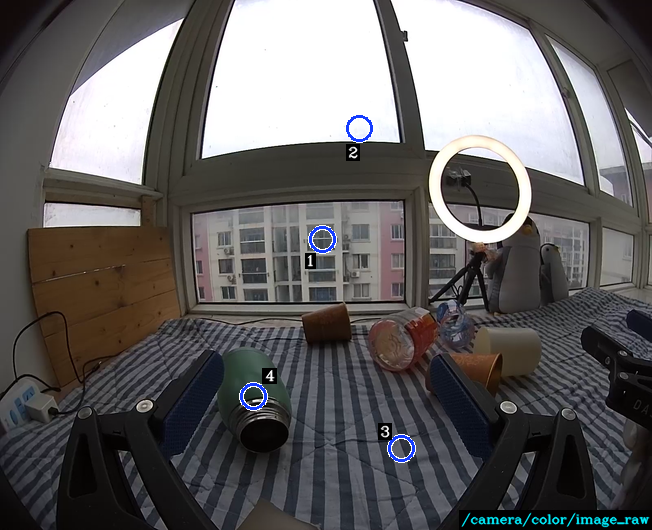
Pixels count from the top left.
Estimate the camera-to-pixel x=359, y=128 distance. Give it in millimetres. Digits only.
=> 589
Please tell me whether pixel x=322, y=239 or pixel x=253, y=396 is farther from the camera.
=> pixel x=322, y=239
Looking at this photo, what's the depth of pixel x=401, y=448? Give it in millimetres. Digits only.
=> 193
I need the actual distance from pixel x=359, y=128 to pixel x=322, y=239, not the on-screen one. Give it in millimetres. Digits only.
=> 328
